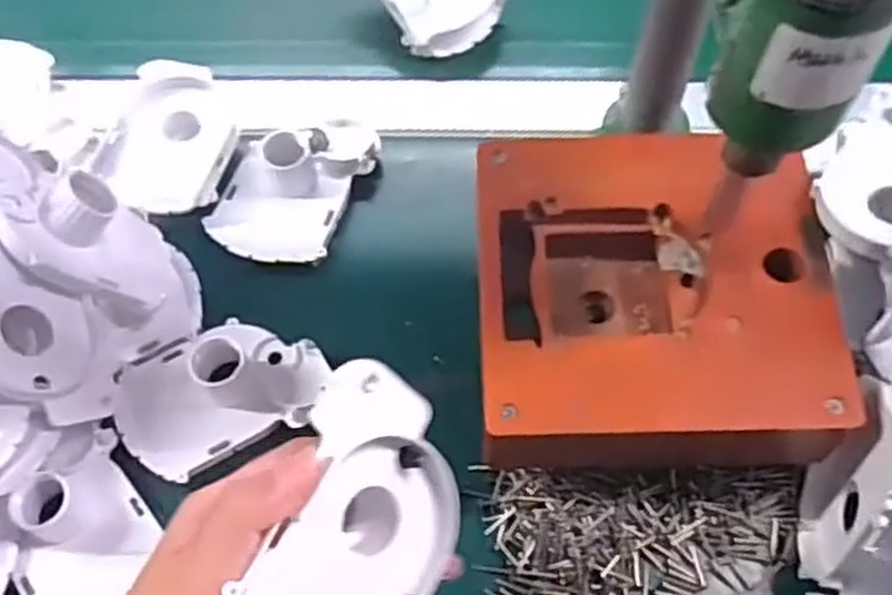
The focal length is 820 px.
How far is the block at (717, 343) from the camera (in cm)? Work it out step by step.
Opposite edges: (477, 303), (839, 303)
True size ≈ 16.7 cm
Size in the image = 839 − 477 = 362 px
Distance = focal length × true size / size in the image = 820 × 16.7 / 362 = 37.8 cm
